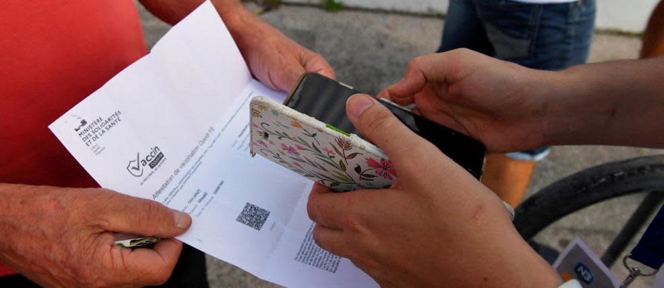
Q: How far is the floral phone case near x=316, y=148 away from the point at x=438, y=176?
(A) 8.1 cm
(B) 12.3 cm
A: (A) 8.1 cm
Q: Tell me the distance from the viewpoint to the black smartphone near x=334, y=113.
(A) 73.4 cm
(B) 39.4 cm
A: (B) 39.4 cm
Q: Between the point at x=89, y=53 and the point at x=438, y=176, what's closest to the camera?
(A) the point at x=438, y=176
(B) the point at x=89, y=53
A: (A) the point at x=438, y=176
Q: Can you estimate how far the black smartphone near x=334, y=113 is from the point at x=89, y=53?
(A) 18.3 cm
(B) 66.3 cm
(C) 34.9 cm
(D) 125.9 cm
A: (A) 18.3 cm
